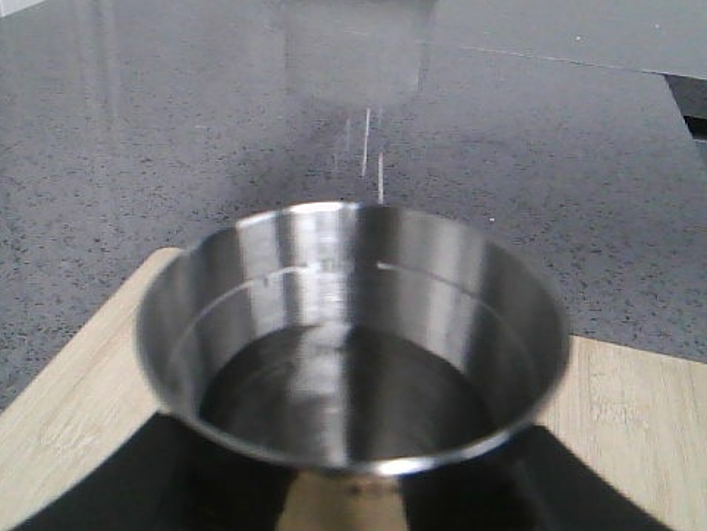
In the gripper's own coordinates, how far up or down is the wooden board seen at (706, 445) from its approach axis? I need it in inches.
It's 4.1 inches down in the gripper's frame.
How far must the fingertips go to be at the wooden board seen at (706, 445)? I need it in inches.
The wooden board is 8.0 inches away.
